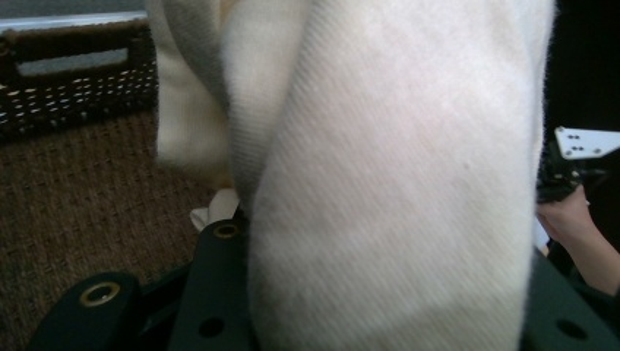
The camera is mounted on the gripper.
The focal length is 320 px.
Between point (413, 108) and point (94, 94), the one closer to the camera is point (413, 108).
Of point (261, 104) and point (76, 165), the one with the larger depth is point (76, 165).
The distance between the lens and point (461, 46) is 6.0 cm.
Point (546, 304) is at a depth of 6.2 cm.
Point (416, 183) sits 5.6 cm from the camera.
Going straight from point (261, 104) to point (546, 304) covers 7.0 cm.
